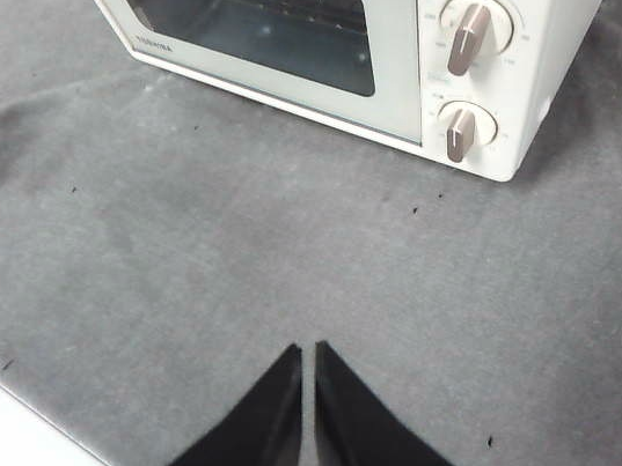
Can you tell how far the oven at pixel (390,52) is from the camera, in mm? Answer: 314 mm from the camera.
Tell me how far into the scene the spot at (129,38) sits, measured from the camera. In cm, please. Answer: Close to 49 cm.
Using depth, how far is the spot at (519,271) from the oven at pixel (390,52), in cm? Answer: Roughly 17 cm in a straight line.
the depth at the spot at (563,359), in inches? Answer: About 13 in from the camera.
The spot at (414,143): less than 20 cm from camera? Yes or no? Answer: No.
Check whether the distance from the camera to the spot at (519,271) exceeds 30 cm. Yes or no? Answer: Yes.
